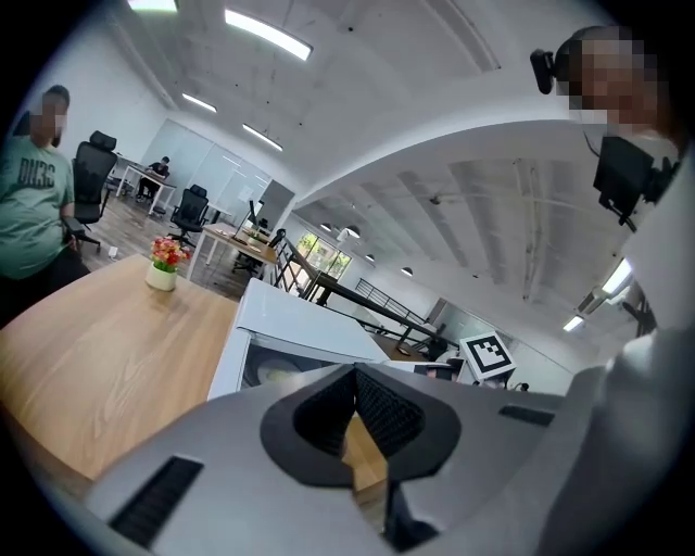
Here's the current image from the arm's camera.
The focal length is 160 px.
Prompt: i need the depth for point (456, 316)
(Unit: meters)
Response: 5.061 meters

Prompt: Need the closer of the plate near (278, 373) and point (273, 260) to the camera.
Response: The plate near (278, 373)

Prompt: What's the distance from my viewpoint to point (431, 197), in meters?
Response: 2.380 meters

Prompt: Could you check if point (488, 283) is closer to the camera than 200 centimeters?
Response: No

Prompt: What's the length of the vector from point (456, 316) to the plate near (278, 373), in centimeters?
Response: 614.0 centimeters

